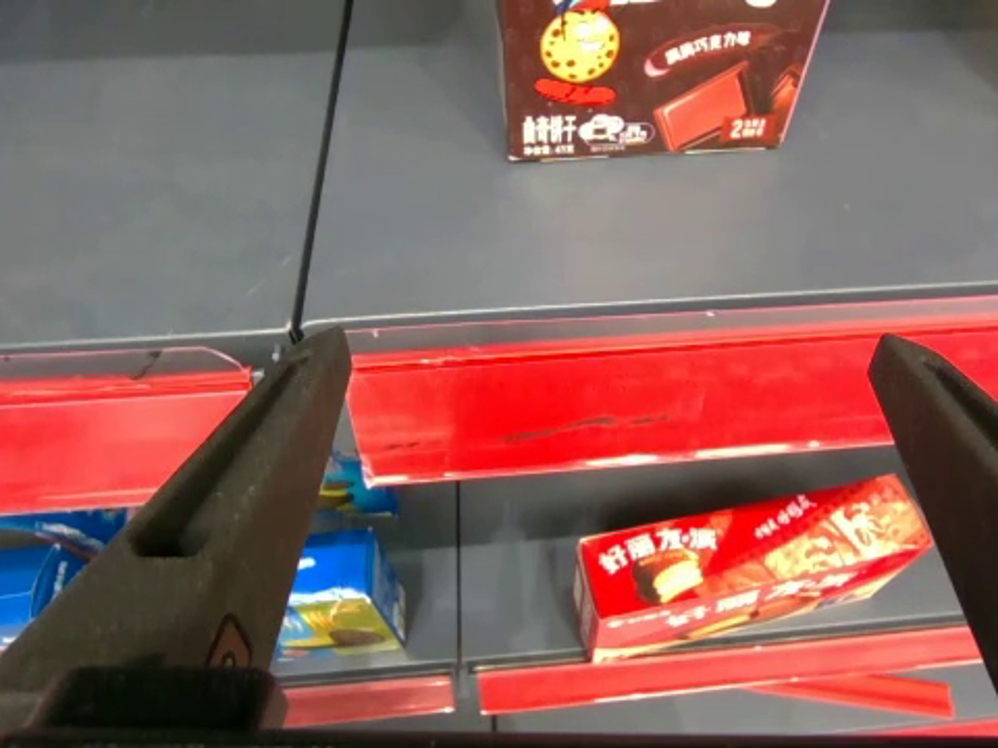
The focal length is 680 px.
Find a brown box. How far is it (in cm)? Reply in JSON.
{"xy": [641, 75], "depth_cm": 19.4}
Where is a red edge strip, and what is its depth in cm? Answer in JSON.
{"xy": [520, 688], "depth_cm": 50.6}
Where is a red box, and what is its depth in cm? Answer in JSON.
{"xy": [687, 578], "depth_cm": 44.2}
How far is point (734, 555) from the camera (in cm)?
45.0
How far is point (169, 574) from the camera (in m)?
0.072
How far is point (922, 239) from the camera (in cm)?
19.8
